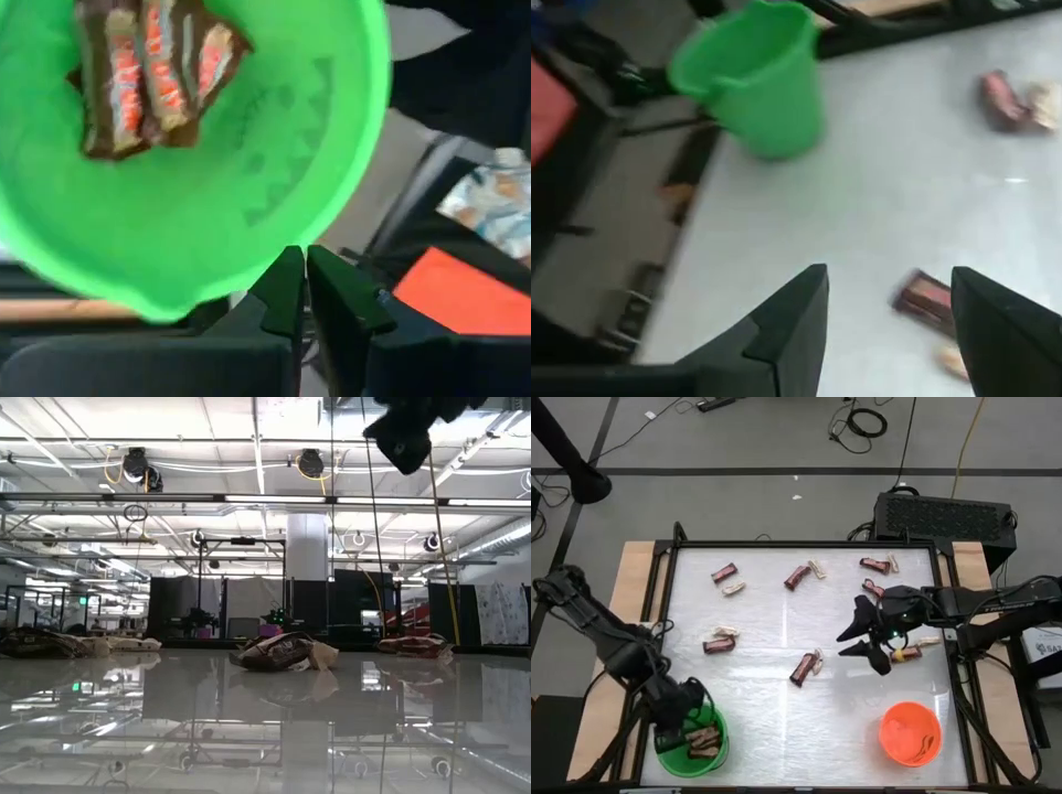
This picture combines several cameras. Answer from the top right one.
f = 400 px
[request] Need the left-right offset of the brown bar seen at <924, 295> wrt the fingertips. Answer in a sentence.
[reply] In the left-right direction, the brown bar seen at <924, 295> is displaced from the claw by 0.05 m to the right.
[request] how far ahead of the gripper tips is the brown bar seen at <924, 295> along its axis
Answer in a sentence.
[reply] In the pointing direction, the distance still to close between the jaws and the brown bar seen at <924, 295> is 0.19 m.
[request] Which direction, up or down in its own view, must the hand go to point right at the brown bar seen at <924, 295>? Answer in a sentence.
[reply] In this camera frame, the fingers aim at the brown bar seen at <924, 295> once they move down.
